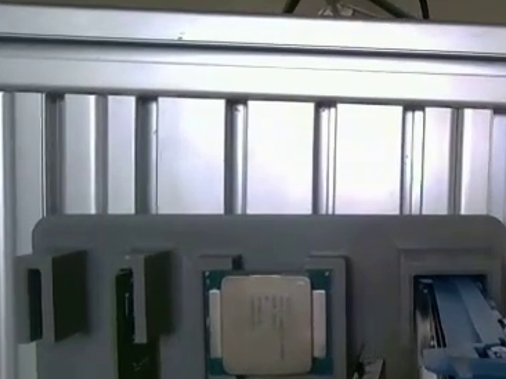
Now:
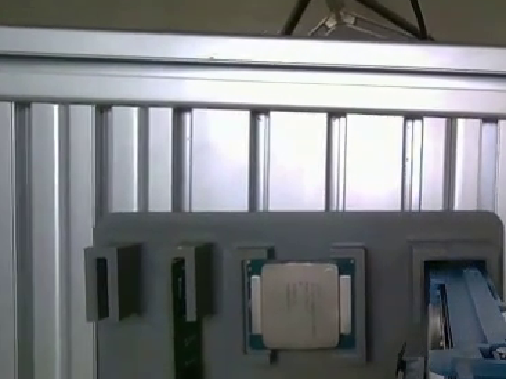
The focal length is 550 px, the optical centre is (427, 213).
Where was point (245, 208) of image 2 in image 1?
[220, 210]
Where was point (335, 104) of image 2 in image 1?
[322, 92]
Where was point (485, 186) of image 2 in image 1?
[496, 187]
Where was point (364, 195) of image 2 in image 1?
[357, 198]
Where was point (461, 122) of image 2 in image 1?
[468, 113]
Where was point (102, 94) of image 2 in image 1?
[53, 80]
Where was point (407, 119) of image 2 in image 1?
[406, 110]
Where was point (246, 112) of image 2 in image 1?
[221, 102]
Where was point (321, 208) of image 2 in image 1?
[307, 211]
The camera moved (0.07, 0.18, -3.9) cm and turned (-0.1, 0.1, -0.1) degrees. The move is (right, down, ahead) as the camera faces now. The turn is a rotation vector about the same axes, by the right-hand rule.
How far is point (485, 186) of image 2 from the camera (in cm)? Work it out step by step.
Same point in image 1: (496, 187)
Lens distortion: small
Corrected for the turn = (496, 187) rotated by (0.1, -0.1, 0.1) degrees = (495, 186)
Shift in x = 495 - 485 = 10 px
Pixels from centre = 495 - 427 = 68 px
Depth = (focal length * move right - pixels from centre * move ahead) / shift = (550 * 0.07 - 68 * (-3.9)) / 10 = (38.5 - (-265.2)) / 10 = 303.7 / 10 = 30.4 cm
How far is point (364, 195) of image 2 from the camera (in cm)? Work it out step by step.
Same point in image 1: (357, 198)
Lens distortion: small
Corrected for the turn = (357, 198) rotated by (0.1, -0.1, 0.1) degrees = (356, 197)
Shift in x = 356 - 364 = -8 px, too small to triangulate
Depth: about 29.2 cm
